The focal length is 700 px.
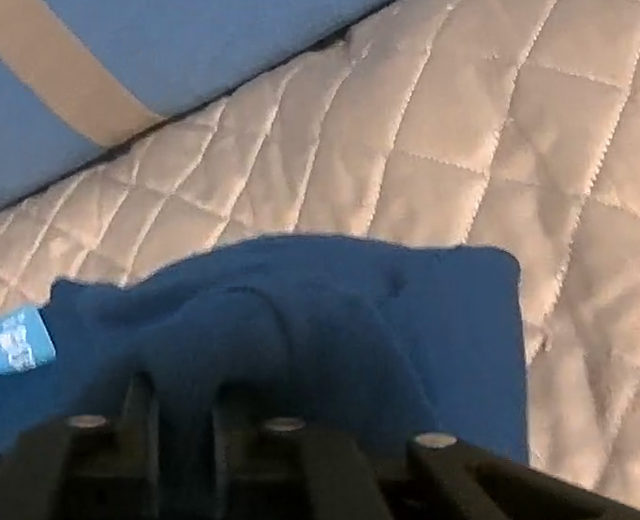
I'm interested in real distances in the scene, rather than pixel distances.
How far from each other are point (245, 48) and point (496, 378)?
0.209m

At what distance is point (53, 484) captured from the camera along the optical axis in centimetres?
7.4

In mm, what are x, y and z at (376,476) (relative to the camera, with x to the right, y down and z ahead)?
(8, 28, 90)

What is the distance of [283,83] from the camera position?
0.348 metres

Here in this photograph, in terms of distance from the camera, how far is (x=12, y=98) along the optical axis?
1.160 ft

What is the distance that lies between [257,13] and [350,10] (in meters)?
0.046

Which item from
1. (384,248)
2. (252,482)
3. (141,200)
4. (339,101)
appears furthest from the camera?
(141,200)

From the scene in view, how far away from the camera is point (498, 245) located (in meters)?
0.254

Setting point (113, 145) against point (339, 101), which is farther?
point (113, 145)

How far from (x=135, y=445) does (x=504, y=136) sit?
0.677 feet

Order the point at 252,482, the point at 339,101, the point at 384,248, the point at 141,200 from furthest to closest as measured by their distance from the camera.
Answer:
the point at 141,200 > the point at 339,101 > the point at 384,248 > the point at 252,482

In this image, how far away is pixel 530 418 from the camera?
0.739 ft

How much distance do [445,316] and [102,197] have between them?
246 millimetres

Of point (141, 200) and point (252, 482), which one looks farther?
point (141, 200)

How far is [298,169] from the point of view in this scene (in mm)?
323

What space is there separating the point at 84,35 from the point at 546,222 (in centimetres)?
23.6

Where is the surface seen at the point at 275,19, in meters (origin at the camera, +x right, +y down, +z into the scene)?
(-0.019, -0.116, 0.326)

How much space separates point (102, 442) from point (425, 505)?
46mm

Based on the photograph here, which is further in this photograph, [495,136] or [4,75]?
[4,75]

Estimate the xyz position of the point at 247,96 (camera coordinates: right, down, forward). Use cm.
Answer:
(-3.7, -8.6, 36.2)

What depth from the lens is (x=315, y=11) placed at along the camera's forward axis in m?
0.325

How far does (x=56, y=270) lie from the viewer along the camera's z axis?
390 millimetres

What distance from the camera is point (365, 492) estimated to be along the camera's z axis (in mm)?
79
